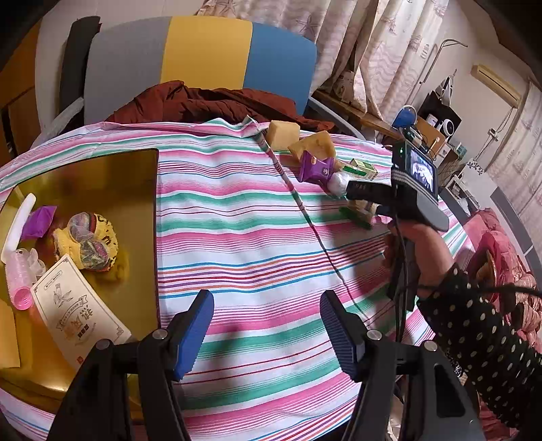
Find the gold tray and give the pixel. (101,189)
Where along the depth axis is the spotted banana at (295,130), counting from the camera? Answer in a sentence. No spotted banana in view, so I can't say.
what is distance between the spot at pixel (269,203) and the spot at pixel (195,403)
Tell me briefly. Somewhere around 9.7 inches.
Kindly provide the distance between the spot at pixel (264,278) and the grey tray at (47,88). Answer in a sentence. There isn't a grey tray in this view.
